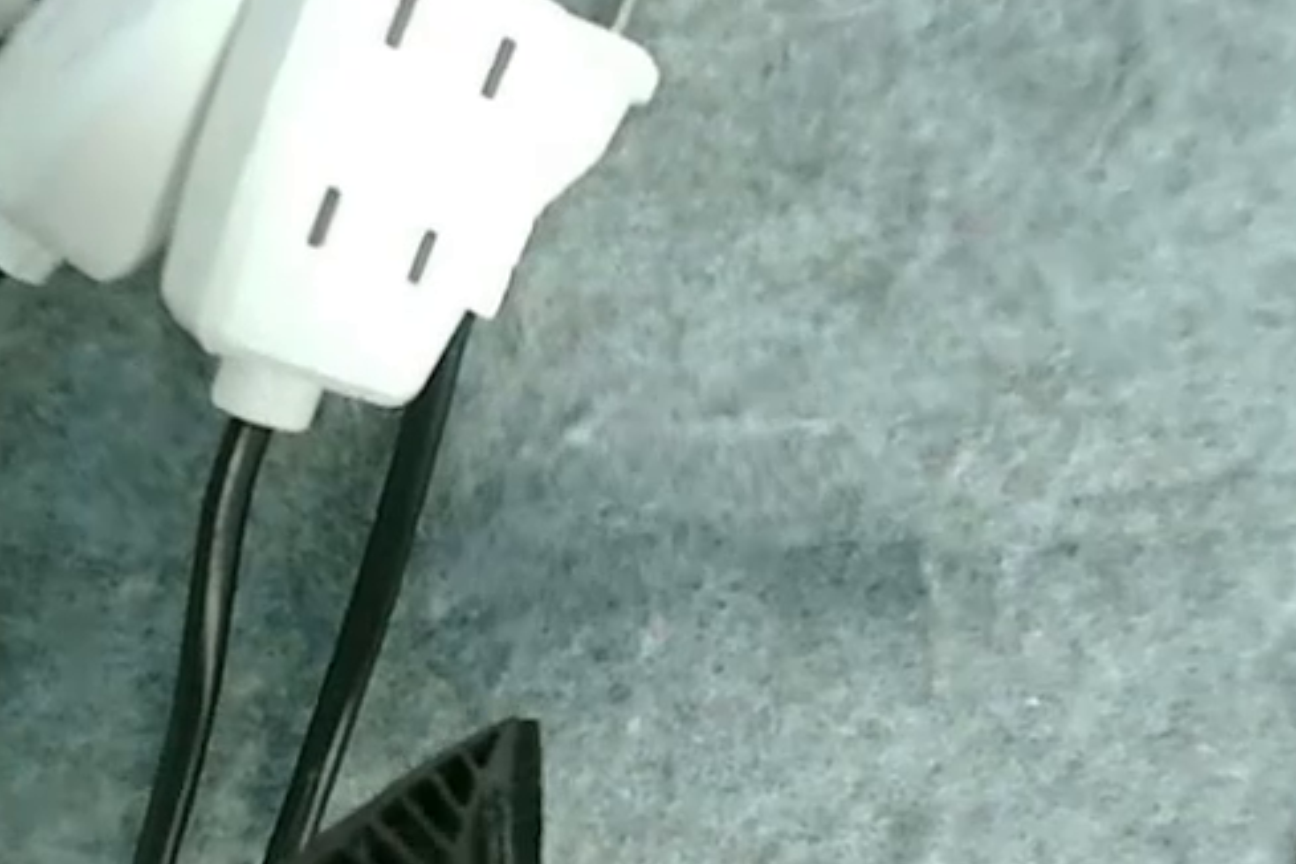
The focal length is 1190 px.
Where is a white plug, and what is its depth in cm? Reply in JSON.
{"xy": [412, 99], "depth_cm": 13.1}
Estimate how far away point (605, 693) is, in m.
0.162
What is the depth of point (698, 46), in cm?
15.8
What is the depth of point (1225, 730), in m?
0.157
